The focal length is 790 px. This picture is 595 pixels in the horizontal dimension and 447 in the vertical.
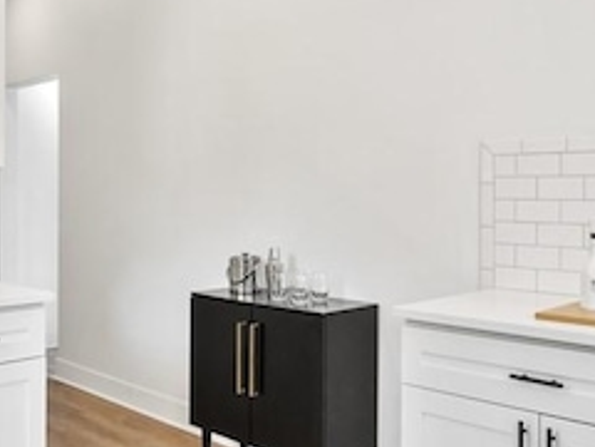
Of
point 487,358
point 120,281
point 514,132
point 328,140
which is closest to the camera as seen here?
point 487,358

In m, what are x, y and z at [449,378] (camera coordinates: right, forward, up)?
(0.44, 2.36, -0.45)

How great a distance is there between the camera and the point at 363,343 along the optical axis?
10.5 feet

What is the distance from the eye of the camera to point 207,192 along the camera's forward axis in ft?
13.2

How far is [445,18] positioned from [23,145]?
12.1ft

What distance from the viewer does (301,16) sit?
3586 mm

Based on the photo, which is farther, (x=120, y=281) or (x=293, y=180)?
(x=120, y=281)

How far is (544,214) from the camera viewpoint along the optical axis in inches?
110

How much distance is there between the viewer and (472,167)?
3000 millimetres

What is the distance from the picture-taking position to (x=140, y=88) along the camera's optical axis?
440cm

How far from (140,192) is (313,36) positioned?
4.80ft

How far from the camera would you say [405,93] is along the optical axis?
321cm

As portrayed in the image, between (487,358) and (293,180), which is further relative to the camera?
(293,180)

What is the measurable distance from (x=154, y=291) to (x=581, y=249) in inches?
94.1

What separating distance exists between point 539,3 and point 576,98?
36cm

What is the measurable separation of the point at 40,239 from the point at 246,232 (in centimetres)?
244

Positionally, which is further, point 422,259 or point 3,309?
point 422,259

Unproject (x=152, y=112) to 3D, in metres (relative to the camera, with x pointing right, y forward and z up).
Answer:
(-0.81, 4.33, 0.61)

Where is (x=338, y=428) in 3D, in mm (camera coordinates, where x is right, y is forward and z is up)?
(147, 3053, -783)

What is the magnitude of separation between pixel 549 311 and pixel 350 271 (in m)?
1.21

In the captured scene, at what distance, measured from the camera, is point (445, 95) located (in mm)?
3079

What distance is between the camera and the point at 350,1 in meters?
3.39

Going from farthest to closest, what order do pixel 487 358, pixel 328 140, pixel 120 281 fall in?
pixel 120 281 > pixel 328 140 > pixel 487 358
